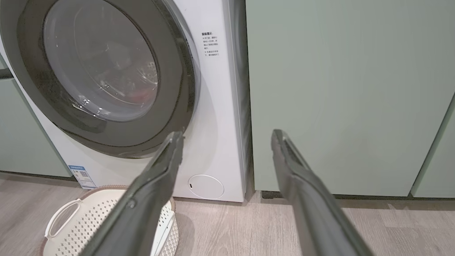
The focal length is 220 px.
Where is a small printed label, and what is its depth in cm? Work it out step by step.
Location: (208, 37)
Opposite edges: (209, 31), (212, 56)
Span in the image = √((212 − 209)² + (56 − 31)²) = 25 px
Real span ≈ 4.9 cm
Distance from the camera = focal length × real span / span in the image = 220 × 4.9 / 25 = 43.1 cm
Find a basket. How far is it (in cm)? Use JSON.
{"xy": [63, 243], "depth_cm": 53.0}
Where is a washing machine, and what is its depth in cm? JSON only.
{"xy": [113, 16], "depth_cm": 45.9}
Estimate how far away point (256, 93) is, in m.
0.481
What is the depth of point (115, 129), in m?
0.582
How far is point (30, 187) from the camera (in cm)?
89.3
